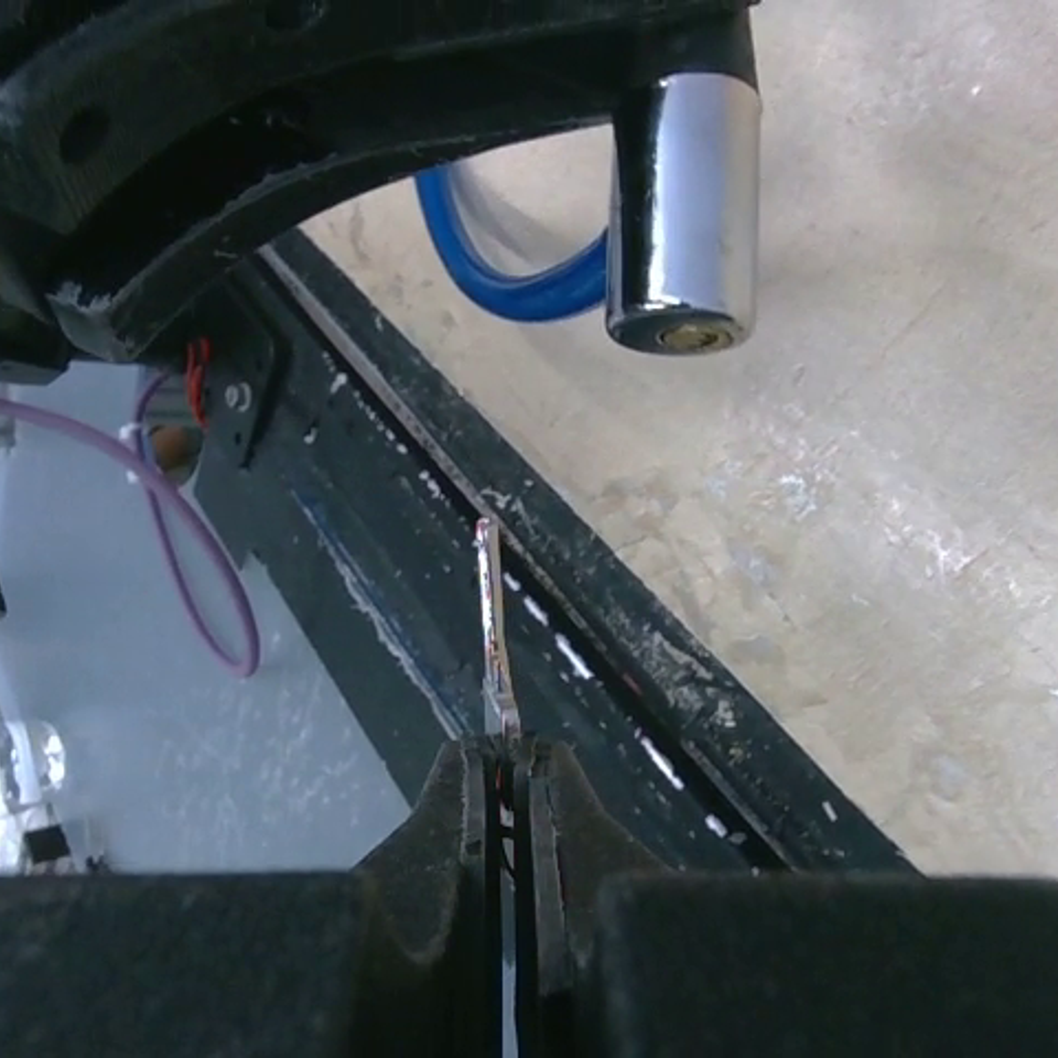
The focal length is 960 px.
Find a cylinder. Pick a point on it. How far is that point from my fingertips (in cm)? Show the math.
Where the fingertips would meet: pixel (514, 711), depth ≈ 14.8 cm
Cylinder: pixel (686, 126), depth ≈ 15.0 cm
Forward = object depth - fingertip depth = 15.0 - 14.8 = 0.2 cm
Right of the fingertips ≈ 2.7 cm
Down from the fingertips ≈ -9.1 cm
Straight-line distance = √(forward² + right² + down²) = √(0.2² + 2.7² + (-9.1)²) = 9.5 cm
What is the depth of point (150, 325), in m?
0.160
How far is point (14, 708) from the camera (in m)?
0.815
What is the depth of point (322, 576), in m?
0.414
